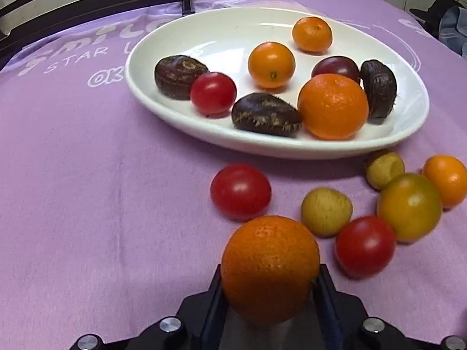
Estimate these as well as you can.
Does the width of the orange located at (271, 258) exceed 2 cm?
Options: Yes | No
Yes
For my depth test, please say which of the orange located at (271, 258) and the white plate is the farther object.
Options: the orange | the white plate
the white plate
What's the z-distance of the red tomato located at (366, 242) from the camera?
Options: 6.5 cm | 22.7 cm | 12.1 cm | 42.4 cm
12.1 cm
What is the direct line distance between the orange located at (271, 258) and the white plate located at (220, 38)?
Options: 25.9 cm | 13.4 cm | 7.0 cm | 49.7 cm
25.9 cm
